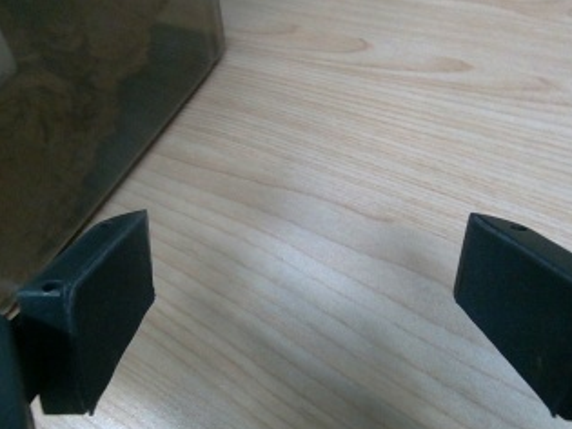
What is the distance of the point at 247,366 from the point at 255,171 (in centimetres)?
8.0

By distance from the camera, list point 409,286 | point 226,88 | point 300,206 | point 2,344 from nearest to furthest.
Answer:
point 2,344 < point 409,286 < point 300,206 < point 226,88

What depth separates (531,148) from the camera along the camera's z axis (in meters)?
0.163

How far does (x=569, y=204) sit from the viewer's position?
14.8 cm

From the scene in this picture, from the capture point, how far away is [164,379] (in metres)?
0.128

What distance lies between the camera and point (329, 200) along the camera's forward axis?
159 mm

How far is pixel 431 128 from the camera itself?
0.570ft

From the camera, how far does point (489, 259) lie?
0.291 feet

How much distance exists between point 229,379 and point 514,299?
3.41 inches

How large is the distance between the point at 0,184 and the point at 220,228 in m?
0.076

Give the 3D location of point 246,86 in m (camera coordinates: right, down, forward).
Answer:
(-0.021, -0.065, 0.201)

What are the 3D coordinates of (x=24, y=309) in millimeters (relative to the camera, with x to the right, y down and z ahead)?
(-43, 16, 61)

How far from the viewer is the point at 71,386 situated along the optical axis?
65 millimetres

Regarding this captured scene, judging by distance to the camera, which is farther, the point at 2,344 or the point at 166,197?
the point at 166,197

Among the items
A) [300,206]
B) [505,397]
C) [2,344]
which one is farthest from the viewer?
[300,206]

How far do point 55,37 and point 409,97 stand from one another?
14.4 centimetres

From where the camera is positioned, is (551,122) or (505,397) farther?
(551,122)

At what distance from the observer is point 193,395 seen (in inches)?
4.91

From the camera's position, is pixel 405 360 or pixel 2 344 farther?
pixel 405 360

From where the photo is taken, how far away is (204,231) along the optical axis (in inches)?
6.17

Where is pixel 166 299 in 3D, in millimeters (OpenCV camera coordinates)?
(-44, 31, 143)

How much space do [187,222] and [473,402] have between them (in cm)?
11.6
